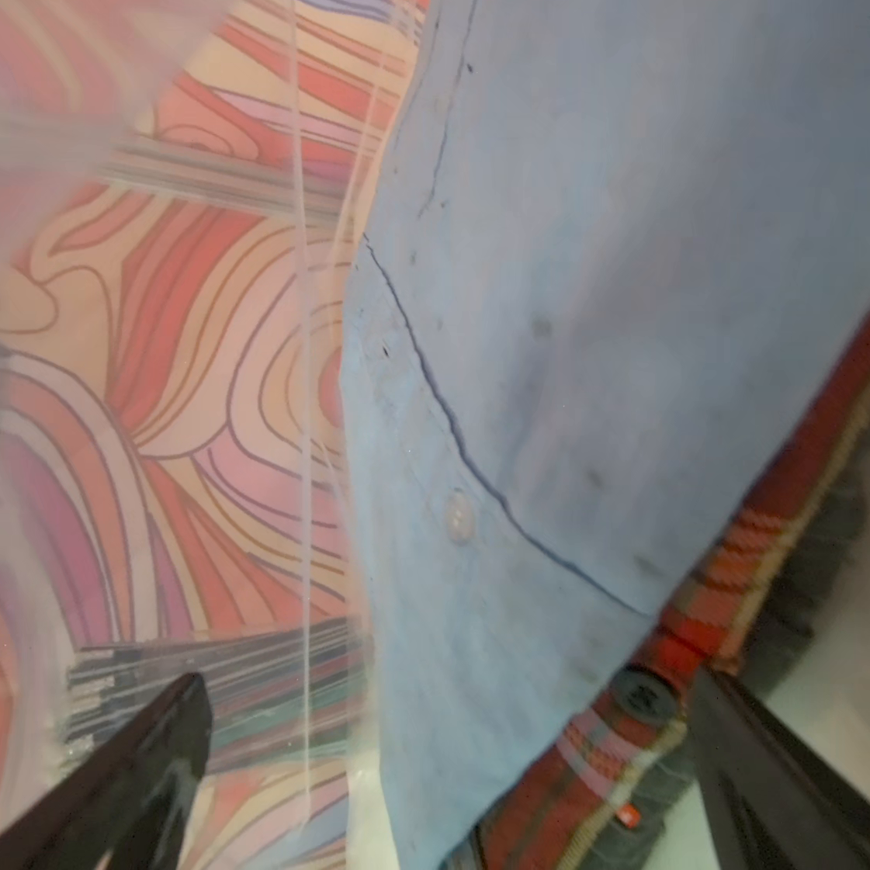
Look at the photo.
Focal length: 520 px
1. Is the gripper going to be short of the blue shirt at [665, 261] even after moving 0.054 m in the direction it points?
Nope
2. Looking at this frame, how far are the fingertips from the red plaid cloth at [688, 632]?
0.043 m
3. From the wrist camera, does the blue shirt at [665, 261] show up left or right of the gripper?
Right
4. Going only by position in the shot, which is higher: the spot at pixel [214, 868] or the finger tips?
The finger tips
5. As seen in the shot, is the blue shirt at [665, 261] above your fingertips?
Yep
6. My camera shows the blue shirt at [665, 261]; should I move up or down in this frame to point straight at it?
Up
